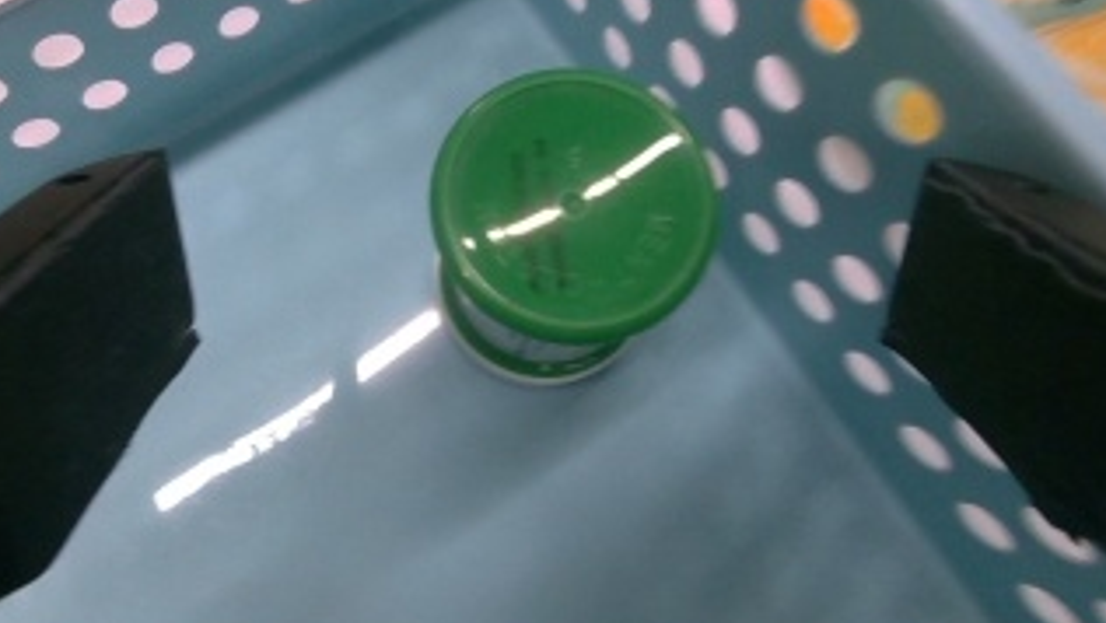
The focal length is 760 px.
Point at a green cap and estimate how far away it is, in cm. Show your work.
Pixel: (575, 194)
Opposite edges: (432, 206), (715, 206)
Apparent span = 715 - 432 = 283 px
Real span ~ 3.8 cm
Depth = focal length * real span / apparent span = 760 * 3.8 / 283 = 10.2 cm
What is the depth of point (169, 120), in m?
0.16
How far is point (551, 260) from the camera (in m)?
0.10
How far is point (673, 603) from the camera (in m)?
0.14
